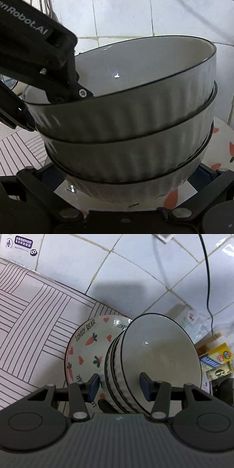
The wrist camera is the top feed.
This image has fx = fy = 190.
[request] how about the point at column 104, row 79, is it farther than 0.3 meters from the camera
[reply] no
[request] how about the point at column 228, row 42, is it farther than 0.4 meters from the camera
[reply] no
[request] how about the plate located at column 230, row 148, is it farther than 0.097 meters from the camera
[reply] yes
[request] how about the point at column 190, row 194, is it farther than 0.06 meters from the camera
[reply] yes
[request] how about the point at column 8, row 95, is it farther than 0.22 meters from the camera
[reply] no
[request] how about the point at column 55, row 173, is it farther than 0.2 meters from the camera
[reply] no
